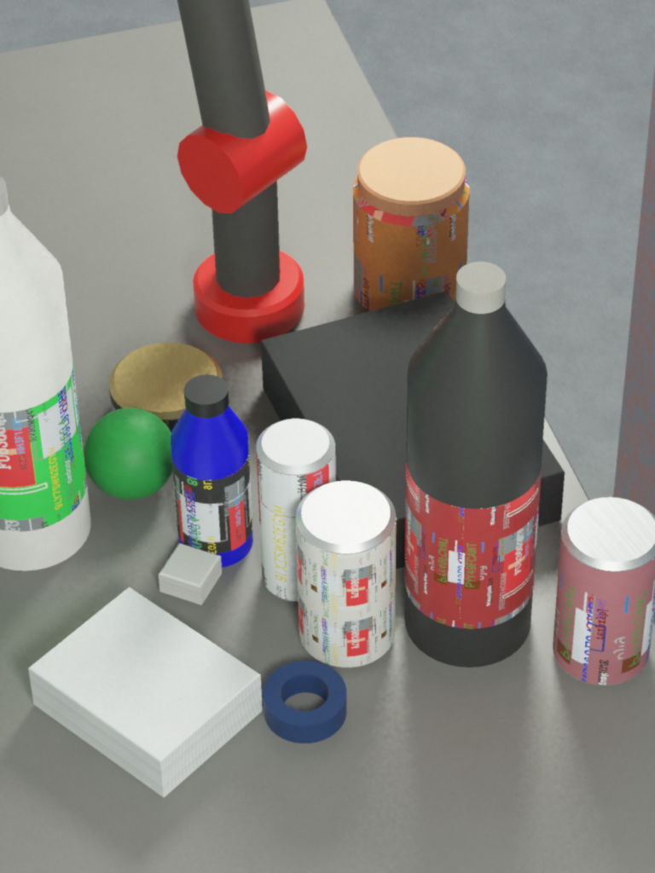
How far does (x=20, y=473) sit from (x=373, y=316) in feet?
1.069

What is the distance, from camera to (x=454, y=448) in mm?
1532

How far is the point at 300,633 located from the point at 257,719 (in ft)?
0.237

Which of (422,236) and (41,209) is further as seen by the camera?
(41,209)

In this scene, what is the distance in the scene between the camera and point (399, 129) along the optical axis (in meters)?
3.552

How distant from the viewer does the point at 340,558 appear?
1594 mm

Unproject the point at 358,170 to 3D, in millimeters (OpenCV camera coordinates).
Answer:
(24, -203, 1871)

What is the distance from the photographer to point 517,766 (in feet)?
5.289

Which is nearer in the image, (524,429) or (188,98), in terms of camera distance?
(524,429)

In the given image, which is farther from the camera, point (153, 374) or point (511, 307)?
point (511, 307)

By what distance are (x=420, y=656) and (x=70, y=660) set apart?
0.787 ft

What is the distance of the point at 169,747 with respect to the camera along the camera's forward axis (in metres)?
1.578

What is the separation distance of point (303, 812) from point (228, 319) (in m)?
0.457

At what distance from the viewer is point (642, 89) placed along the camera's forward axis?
3.613m

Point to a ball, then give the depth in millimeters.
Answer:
(129, 453), 1747 millimeters

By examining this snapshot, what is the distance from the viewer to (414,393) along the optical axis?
1.532 meters

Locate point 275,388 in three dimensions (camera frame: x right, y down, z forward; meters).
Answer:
(-0.039, -0.036, 1.840)

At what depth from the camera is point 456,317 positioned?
1502 mm

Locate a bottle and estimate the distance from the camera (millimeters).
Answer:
[211,473], 1677 millimeters
